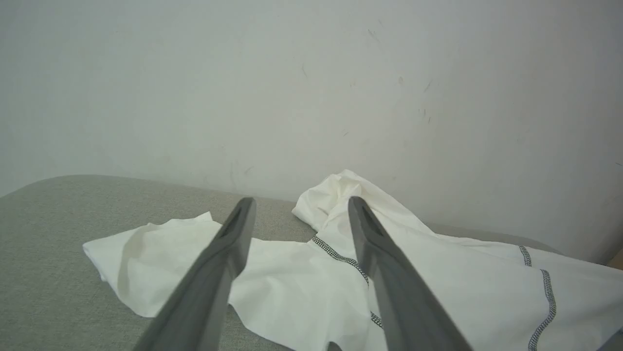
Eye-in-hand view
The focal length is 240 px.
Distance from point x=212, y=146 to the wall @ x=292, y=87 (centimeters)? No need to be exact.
21 cm.

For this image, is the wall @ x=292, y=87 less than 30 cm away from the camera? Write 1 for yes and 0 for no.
0

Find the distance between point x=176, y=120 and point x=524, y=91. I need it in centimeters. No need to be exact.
76 cm.

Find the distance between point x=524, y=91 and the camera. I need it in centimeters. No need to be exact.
52 cm.

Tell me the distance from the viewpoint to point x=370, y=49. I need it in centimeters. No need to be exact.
47 cm.

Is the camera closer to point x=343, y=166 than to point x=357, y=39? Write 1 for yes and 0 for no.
0

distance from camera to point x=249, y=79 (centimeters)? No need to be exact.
47 cm.

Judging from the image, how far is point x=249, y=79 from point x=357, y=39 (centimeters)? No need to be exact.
22 cm.

